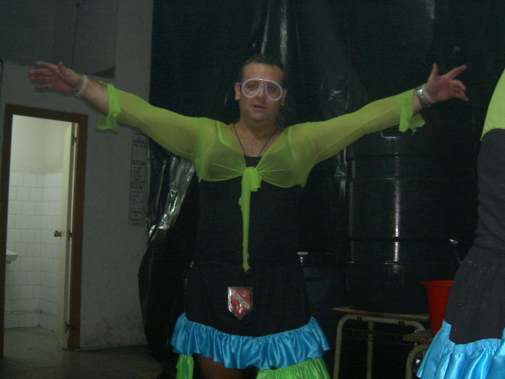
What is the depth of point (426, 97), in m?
2.168
